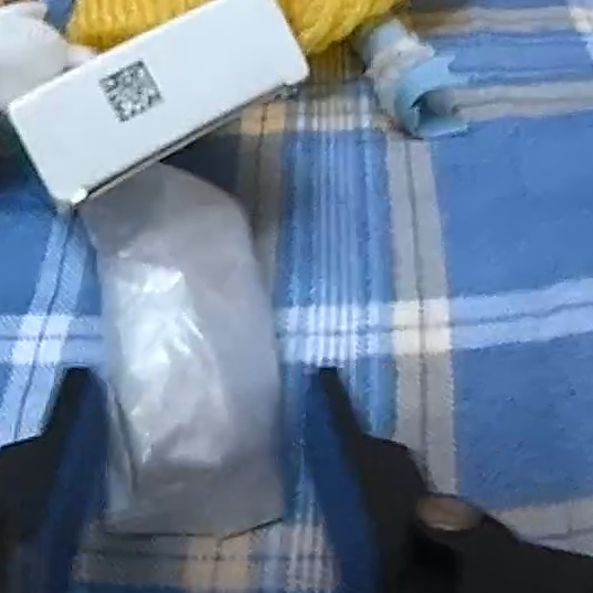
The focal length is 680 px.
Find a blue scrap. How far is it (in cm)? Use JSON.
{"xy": [412, 85], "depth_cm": 15.4}
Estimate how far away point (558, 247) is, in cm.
13.6
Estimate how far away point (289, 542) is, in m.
0.111
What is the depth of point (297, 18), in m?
0.156
